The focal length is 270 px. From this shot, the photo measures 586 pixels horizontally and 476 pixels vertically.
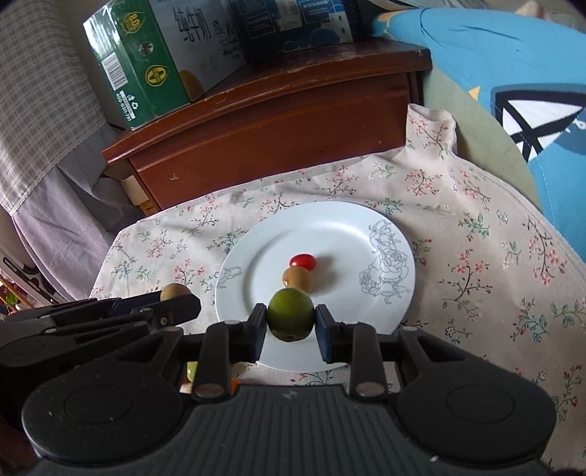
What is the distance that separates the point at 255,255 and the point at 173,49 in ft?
0.926

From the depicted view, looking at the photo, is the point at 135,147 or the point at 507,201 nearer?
the point at 507,201

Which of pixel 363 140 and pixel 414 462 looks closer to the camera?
pixel 414 462

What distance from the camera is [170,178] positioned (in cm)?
39.4

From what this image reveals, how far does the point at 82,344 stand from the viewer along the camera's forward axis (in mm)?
87

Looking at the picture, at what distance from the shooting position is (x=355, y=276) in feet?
0.857

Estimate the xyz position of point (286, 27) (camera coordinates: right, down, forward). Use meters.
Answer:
(-0.005, -0.427, 0.407)

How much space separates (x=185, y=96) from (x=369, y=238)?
0.283 metres

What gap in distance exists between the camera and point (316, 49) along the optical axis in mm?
387

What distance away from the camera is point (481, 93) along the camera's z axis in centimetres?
17.4

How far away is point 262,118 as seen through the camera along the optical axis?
331 millimetres

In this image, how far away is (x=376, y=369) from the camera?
65 millimetres

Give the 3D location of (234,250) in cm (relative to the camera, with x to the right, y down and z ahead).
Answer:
(-6.4, 0.5, 31.7)

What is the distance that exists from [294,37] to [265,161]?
0.291 m

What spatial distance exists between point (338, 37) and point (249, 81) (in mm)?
253

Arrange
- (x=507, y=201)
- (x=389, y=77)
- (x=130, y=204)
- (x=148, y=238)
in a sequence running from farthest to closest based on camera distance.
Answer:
(x=130, y=204), (x=148, y=238), (x=389, y=77), (x=507, y=201)

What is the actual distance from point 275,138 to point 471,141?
25.1 cm

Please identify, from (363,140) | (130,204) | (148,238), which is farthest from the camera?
(130,204)

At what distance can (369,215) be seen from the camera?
29.5 centimetres

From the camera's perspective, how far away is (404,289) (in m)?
0.225

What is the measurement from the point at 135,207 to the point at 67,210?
181mm

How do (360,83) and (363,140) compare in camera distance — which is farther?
(363,140)

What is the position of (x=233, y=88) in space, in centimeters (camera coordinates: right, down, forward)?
(-6.8, -19.1, 28.7)
